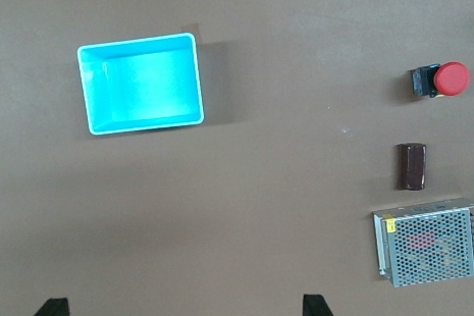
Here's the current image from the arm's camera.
<question>How wide is the red button from the gripper's point of view? Tell me briefly.</question>
<answer>Maybe 4.0 centimetres.</answer>
